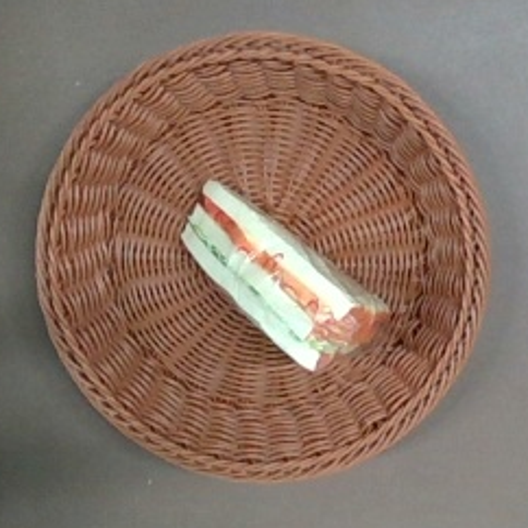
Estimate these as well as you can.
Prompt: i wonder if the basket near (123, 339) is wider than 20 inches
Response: No.

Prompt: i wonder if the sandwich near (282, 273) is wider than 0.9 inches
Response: Yes.

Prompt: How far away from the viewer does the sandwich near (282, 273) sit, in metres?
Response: 0.528 metres.

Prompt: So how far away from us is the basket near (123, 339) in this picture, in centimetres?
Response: 58.5 centimetres.

